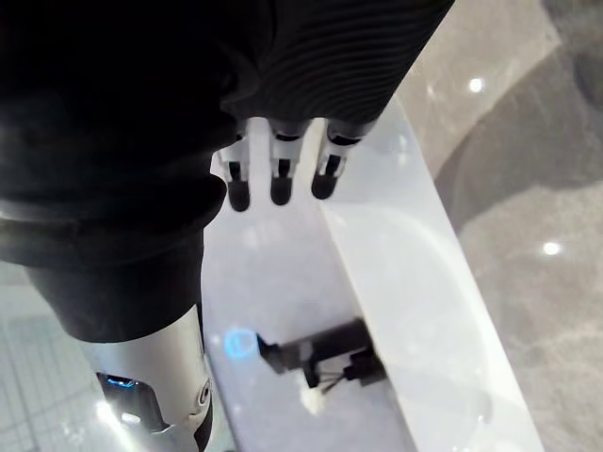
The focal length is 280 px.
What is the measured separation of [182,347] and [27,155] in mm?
56

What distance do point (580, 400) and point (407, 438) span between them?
545mm

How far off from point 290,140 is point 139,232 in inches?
3.71

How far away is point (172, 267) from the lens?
6.4cm

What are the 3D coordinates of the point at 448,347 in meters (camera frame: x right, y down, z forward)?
(0.227, 0.161, 0.413)

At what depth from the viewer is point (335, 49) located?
2.81 inches

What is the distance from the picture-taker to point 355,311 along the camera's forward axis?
555 mm

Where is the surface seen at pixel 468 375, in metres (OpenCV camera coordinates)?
(0.250, 0.198, 0.403)

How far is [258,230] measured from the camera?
595mm

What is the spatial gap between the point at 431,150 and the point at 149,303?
110 millimetres

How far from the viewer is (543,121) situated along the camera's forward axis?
96 mm

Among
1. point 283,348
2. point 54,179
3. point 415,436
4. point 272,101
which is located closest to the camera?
point 54,179

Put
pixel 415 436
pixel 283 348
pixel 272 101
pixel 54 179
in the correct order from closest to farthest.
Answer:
1. pixel 54 179
2. pixel 272 101
3. pixel 415 436
4. pixel 283 348

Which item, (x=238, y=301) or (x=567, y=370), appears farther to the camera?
(x=238, y=301)

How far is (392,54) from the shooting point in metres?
0.077

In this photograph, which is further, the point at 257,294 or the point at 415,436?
the point at 257,294

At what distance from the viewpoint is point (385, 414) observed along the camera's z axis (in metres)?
0.531

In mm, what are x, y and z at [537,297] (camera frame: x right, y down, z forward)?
(83, 21, 96)

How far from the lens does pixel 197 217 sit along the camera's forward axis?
0.062m

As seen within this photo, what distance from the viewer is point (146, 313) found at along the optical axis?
0.064m

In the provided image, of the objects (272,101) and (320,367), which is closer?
(272,101)
